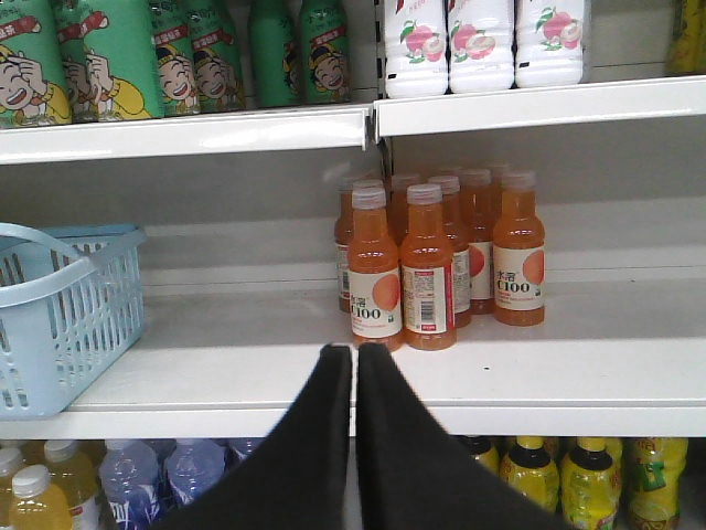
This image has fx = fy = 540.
In the comparison between point [575, 113] and point [407, 80], the closer to the camera is point [575, 113].
The distance of point [469, 60] from point [516, 193] is about 8.1 in.
Seen from the camera, point [114, 387] lies at a depth of 24.7 in.
The distance from the camera to point [558, 194] is 32.0 in.
From the lens, point [516, 193] is about 26.4 in away.
As for point [110, 466] and point [469, 60], the farther away is point [110, 466].
